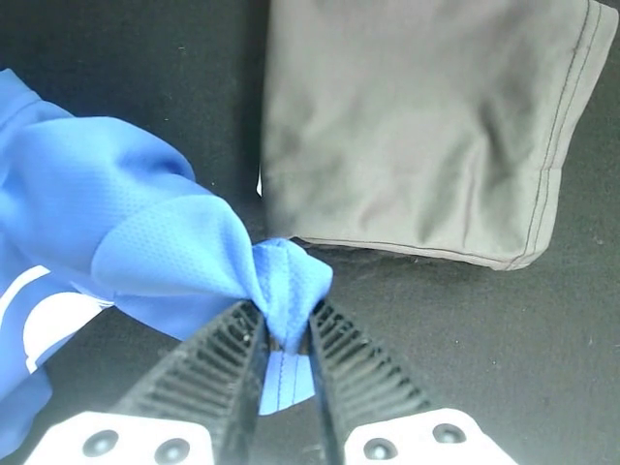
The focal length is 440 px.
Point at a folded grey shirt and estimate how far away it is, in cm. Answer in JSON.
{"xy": [417, 126], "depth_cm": 26.9}
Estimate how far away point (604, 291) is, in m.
0.307
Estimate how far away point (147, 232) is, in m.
0.124
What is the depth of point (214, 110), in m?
0.267
